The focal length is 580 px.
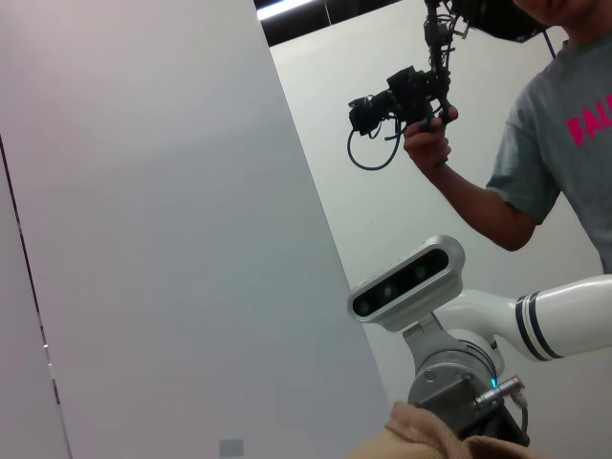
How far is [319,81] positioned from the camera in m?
2.145

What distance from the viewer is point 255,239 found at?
78.8 cm

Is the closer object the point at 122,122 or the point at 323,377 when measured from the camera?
the point at 323,377

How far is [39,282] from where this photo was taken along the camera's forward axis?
788 millimetres

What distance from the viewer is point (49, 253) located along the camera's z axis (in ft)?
2.616

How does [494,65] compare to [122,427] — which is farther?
[494,65]

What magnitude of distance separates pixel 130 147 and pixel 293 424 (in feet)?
1.443

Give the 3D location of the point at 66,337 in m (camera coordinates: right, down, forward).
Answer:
(-0.305, 0.136, 0.767)

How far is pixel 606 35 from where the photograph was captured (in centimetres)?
87.0

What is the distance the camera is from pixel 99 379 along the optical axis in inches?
29.55

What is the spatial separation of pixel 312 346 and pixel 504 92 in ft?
5.461

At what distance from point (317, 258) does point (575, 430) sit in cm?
140.6

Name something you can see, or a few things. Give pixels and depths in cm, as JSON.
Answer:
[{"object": "person", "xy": [555, 153], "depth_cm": 94.9}]

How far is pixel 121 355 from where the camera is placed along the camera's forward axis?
75.7cm

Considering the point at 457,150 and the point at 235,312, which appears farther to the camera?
the point at 457,150

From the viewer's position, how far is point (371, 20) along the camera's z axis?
2.199 m

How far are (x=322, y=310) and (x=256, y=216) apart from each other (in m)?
0.157

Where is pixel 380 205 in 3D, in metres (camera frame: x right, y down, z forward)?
(0.277, -0.096, 2.010)
